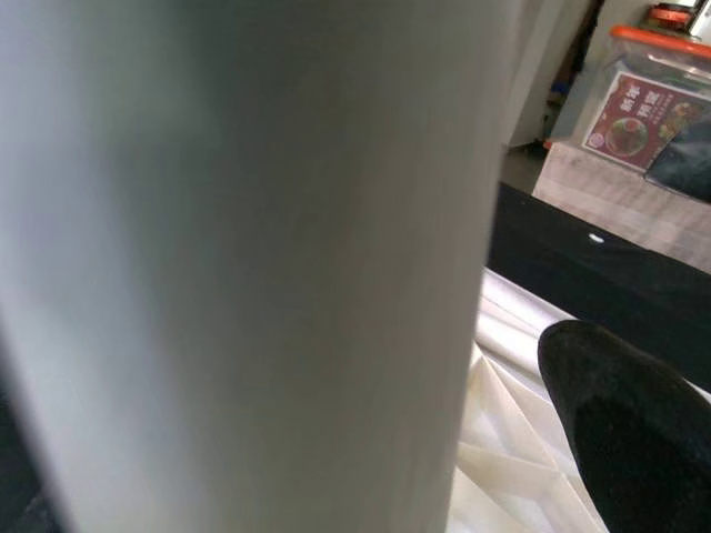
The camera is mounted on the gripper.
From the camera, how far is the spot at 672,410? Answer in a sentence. It's roughly 64 mm from the lens.
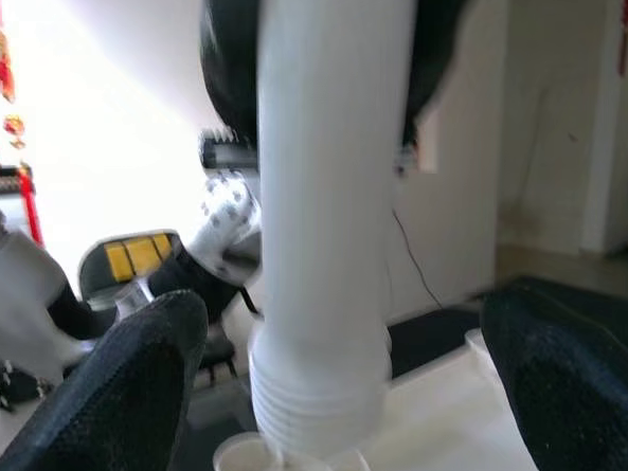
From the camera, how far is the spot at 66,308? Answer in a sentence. It's roughly 300 mm from the lens.
